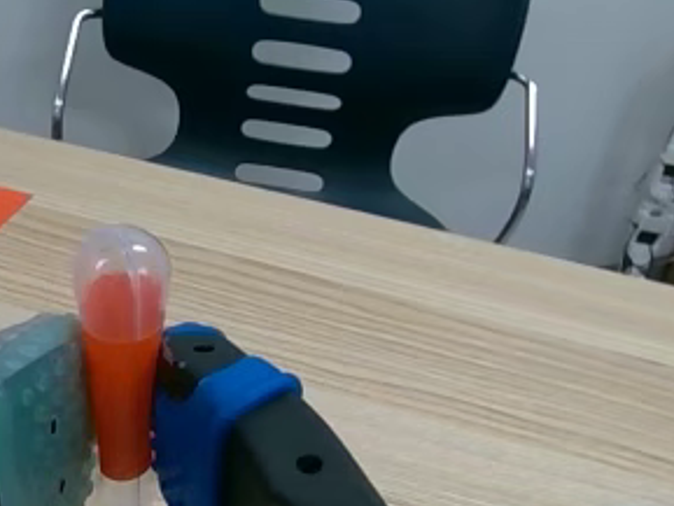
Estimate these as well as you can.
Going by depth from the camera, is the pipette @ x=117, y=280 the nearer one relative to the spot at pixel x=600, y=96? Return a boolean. True
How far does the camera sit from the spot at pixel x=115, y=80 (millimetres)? Around 1145 millimetres
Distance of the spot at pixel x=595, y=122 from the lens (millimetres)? Around 1658 millimetres
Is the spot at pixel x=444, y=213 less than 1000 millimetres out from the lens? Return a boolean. False
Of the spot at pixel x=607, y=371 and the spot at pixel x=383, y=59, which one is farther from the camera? The spot at pixel x=383, y=59
